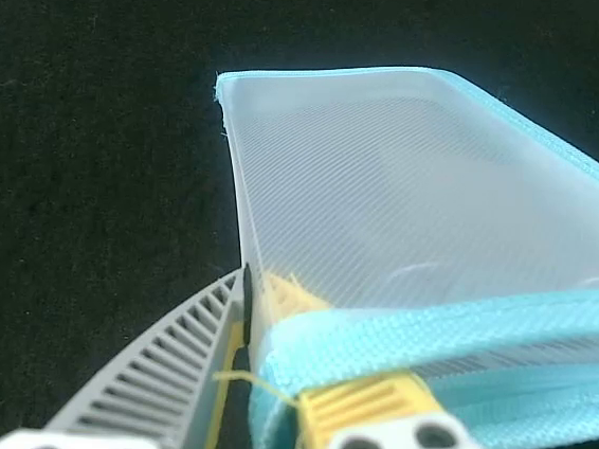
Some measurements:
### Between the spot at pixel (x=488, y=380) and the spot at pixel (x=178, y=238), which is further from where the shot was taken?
spot at pixel (x=178, y=238)

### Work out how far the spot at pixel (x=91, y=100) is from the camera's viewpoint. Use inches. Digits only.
10.6

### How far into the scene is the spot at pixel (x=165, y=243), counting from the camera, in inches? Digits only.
9.6

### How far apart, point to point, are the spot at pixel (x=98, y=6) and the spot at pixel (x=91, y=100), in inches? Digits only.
2.7

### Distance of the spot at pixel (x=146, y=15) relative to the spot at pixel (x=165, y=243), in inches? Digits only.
5.9

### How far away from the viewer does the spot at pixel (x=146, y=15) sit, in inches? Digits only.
11.6

